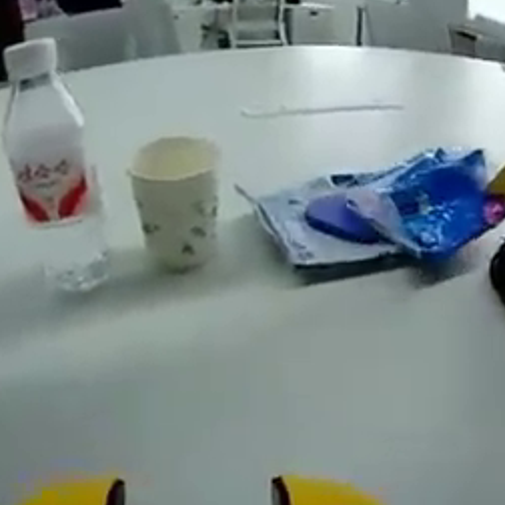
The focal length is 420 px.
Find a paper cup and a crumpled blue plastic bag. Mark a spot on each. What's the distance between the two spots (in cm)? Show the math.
Paper cup: pixel (177, 201), depth ~ 26.4 cm
Crumpled blue plastic bag: pixel (387, 207), depth ~ 28.7 cm
Difference in the image plane ~ 15.3 cm
Depth difference = 28.7 - 26.4 = 2.3 cm
Straight-line distance = sqrt(difference in the image plane**2 + depth difference**2) = sqrt(15.3**2 + 2.3**2) = 15.5 cm
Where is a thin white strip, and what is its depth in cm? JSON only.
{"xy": [325, 109], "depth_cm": 58.8}
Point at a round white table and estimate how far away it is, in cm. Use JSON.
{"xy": [205, 359], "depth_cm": 24.9}
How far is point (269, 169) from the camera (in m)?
0.43
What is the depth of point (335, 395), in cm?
22.3
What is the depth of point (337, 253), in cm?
29.8
